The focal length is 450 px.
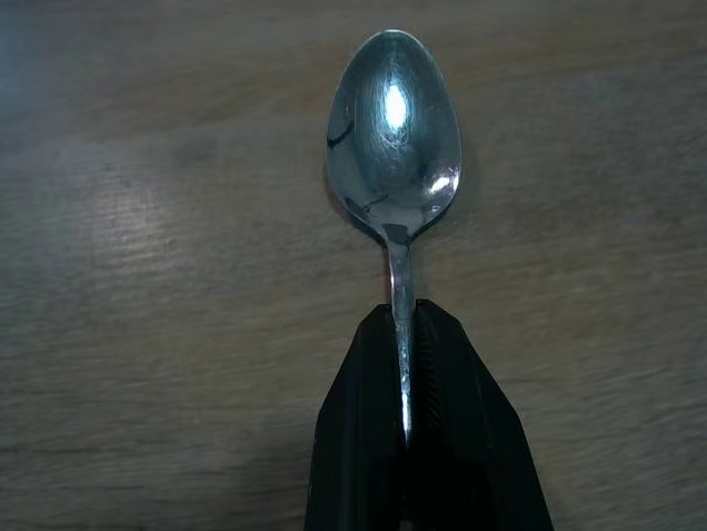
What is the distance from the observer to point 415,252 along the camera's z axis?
0.389ft

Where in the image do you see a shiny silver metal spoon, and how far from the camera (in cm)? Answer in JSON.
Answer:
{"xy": [395, 131], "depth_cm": 12.0}

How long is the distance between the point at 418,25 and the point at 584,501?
0.482 feet

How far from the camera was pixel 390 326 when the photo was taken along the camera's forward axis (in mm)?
90

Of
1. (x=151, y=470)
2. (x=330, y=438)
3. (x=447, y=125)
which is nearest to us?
(x=330, y=438)

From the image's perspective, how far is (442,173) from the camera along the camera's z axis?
0.12m

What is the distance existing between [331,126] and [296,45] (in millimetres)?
44

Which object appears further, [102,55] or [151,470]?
[102,55]

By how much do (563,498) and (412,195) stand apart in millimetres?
75

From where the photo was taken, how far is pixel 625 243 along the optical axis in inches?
4.68

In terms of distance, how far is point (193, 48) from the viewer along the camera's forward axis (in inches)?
6.14

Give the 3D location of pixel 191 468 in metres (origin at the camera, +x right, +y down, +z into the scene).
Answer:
(-0.034, 0.042, 0.095)

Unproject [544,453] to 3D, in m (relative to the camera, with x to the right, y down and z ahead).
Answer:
(0.040, 0.039, 0.095)

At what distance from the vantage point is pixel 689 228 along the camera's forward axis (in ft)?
0.40

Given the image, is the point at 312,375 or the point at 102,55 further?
the point at 102,55

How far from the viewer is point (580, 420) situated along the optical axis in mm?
99

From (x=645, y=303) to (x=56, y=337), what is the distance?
14.4cm

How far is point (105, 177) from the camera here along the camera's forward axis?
0.428 feet
